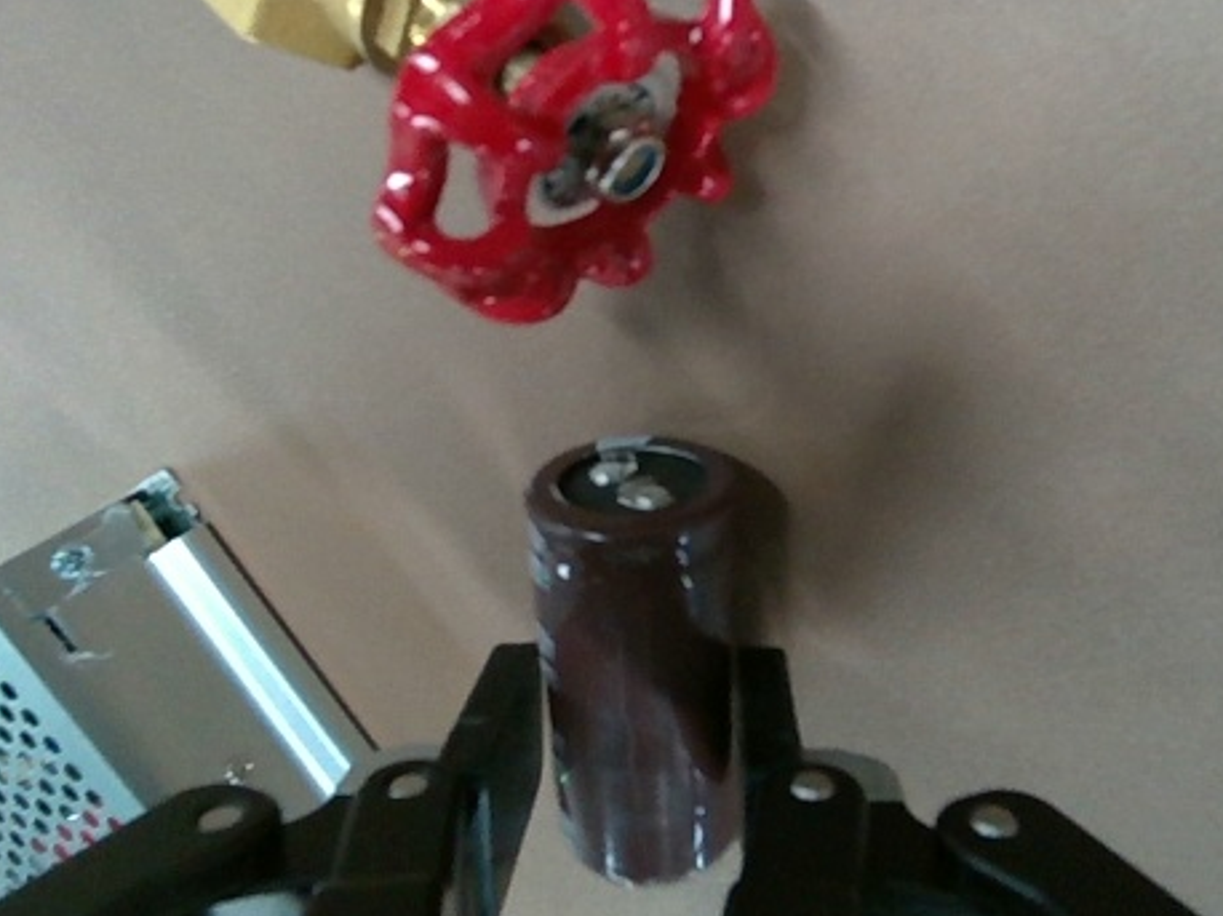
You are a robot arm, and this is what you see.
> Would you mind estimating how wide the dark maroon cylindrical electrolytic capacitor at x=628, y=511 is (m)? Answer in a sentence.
The width of the dark maroon cylindrical electrolytic capacitor at x=628, y=511 is 0.027 meters.
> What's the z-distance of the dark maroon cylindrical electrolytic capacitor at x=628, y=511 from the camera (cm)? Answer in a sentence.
The dark maroon cylindrical electrolytic capacitor at x=628, y=511 appears at a camera distance of 13.8 centimeters.
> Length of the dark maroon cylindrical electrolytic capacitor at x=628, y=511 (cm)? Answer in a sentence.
Physically, the dark maroon cylindrical electrolytic capacitor at x=628, y=511 is about 6.4 centimeters in length.
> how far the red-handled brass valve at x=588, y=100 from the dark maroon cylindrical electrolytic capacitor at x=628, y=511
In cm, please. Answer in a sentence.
The direct distance between the red-handled brass valve at x=588, y=100 and the dark maroon cylindrical electrolytic capacitor at x=628, y=511 works out to 5.9 centimeters.
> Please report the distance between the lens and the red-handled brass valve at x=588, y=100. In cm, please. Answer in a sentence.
The camera is separated from the red-handled brass valve at x=588, y=100 by 10.2 centimeters.
